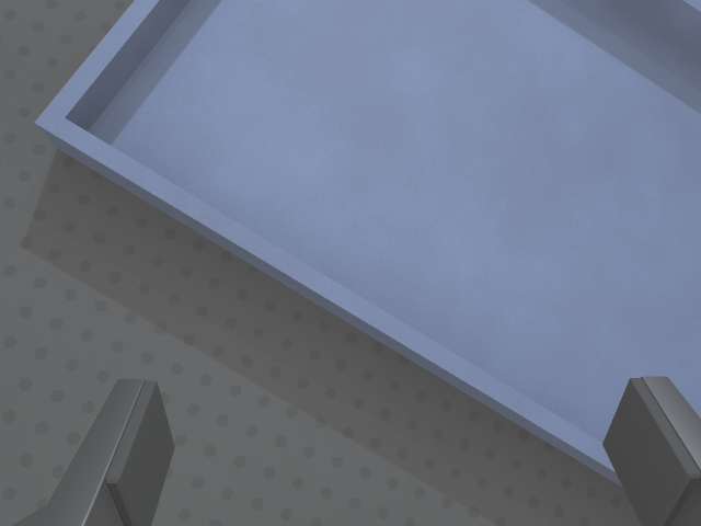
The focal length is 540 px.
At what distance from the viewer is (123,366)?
153 millimetres

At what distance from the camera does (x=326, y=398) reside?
0.16 m

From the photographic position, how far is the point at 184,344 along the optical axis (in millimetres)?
157

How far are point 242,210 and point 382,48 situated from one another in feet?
0.24

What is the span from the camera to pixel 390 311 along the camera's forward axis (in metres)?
0.17

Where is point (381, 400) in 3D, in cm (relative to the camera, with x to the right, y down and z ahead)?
(0.9, 4.2, 16.4)

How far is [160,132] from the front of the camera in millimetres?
164

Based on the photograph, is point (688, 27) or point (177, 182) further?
point (688, 27)

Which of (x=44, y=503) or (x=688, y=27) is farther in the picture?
(x=688, y=27)

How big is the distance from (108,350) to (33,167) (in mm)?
58

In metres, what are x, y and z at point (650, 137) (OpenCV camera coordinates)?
(0.108, -0.045, 0.195)

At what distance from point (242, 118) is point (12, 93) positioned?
68mm

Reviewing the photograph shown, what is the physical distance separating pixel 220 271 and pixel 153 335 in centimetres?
2.6

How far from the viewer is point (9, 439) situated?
0.474 feet

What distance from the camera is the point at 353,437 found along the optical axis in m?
0.16

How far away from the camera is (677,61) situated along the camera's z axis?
0.20 meters

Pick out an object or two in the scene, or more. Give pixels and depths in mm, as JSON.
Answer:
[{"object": "tray", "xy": [433, 178], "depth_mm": 177}]
